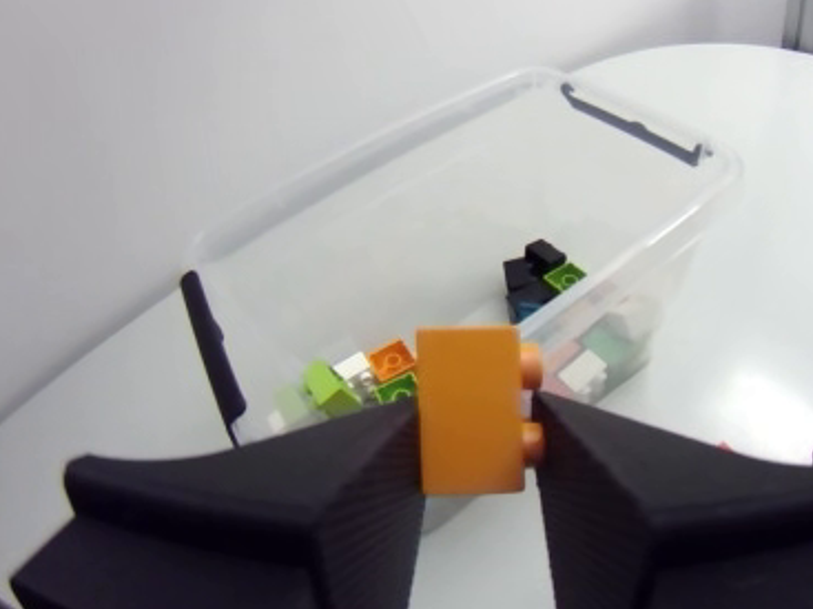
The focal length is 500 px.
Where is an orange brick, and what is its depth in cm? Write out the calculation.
Location: (470, 408)
Edge pixels: (477, 325), (481, 496)
Span in pixels = sqrt((481 - 477)^2 + (496 - 325)^2) = 171 px
Real span: about 3.4 cm
Depth = focal length * real span / span in pixels = 500 * 3.4 / 171 = 9.9 cm
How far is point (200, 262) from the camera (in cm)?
25.3
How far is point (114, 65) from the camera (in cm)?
35.4
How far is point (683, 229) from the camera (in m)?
0.220
